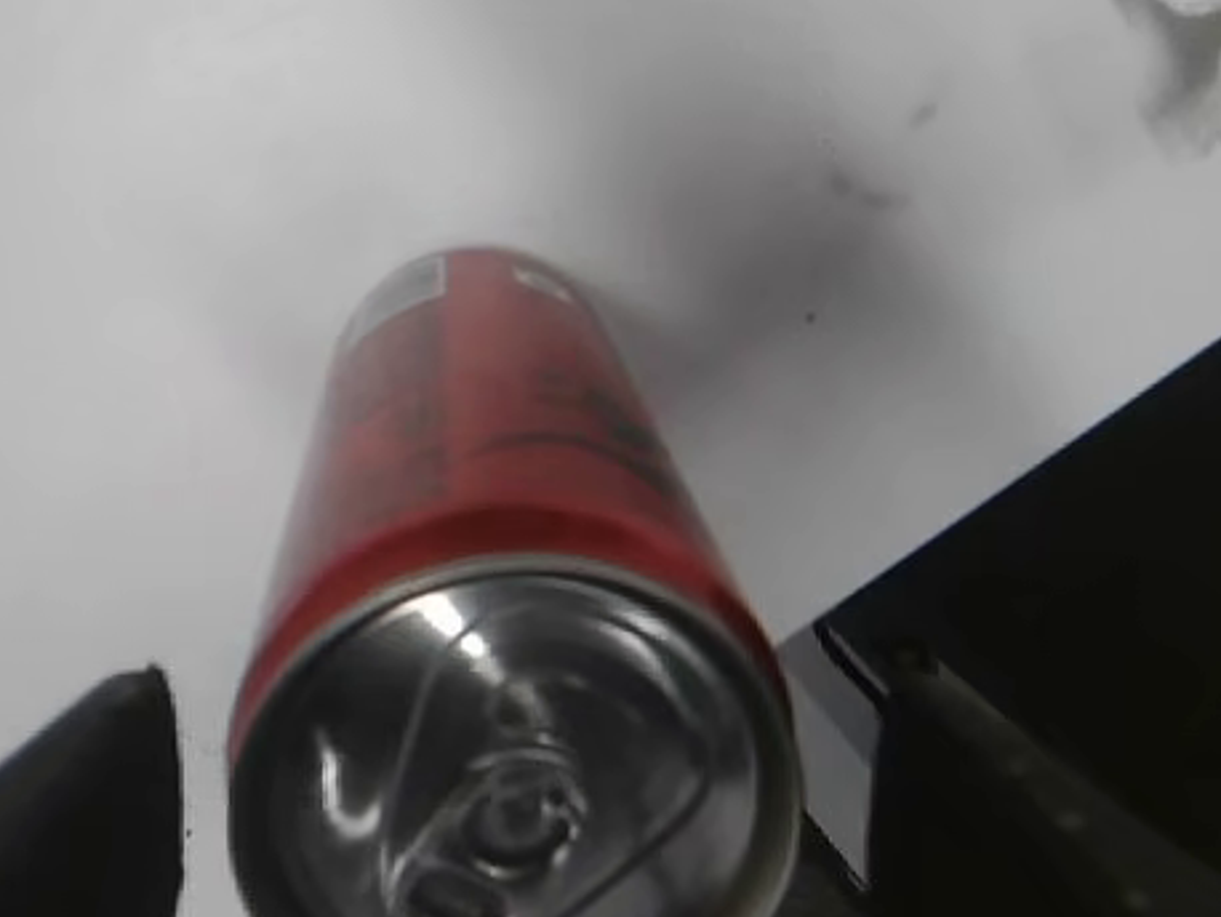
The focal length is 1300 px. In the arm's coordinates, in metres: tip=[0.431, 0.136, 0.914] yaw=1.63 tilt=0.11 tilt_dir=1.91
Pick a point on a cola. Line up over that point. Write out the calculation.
Cola: at (497, 627)
Spot straight below the gripper: (525, 769)
Gap right in the picture ≈ -0.002 m
Gap up in the picture ≈ 0.014 m
Picture right, in the arm's axes = (cos(yaw), sin(yaw)) = (cos(1.63), sin(1.63)) = (-0.059, 0.998)
Picture up, in the arm's axes = (-sin(yaw), cos(yaw)) = (-0.998, -0.059)
Move = gap right × picture right + gap up × picture up = -0.002 × (-0.059, 0.998) + 0.014 × (-0.998, -0.059) = (-0.014, -0.003) m
New position = tip + move = (0.431, 0.136) + (-0.014, -0.003) = (0.417, 0.133) m
Distance to move = √((-0.014)² + (-0.003)²) = 0.014 m
Already lined up (within 0.02 m)? 0.014 < 0.02, so yes
